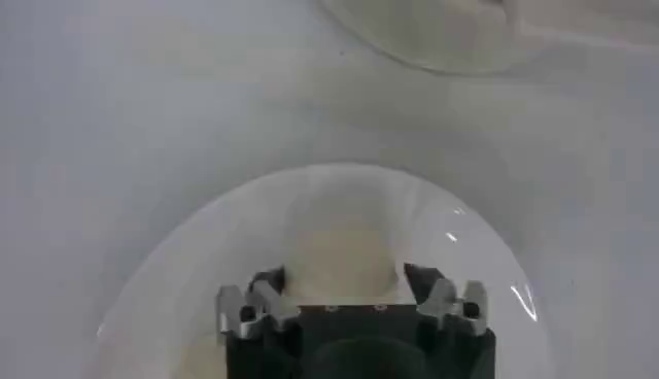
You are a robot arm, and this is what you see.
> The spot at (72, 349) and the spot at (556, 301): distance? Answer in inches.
Approximately 13.9in.
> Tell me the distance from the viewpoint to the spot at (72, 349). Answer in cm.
20.1cm, roughly.
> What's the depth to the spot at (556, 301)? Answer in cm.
Around 27.7cm.
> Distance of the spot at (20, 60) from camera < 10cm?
no
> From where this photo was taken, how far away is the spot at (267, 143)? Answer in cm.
Roughly 23.3cm from the viewpoint.
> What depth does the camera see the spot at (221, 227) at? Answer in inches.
Maybe 8.0in.
